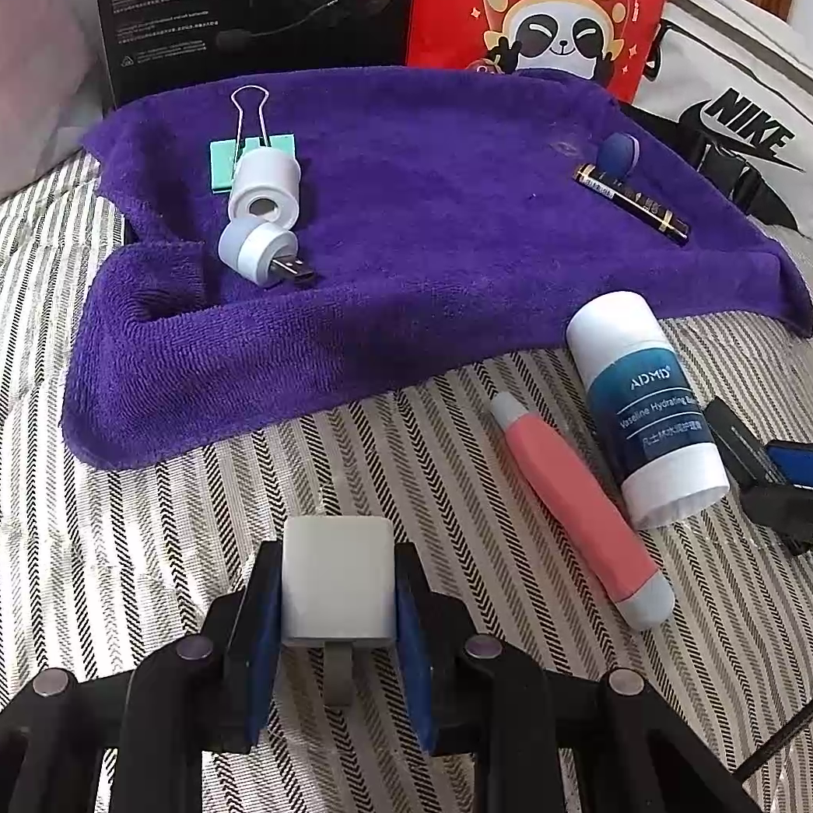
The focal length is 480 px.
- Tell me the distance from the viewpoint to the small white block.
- Approximately 0.103 metres.
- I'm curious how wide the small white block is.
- Approximately 0.025 metres.
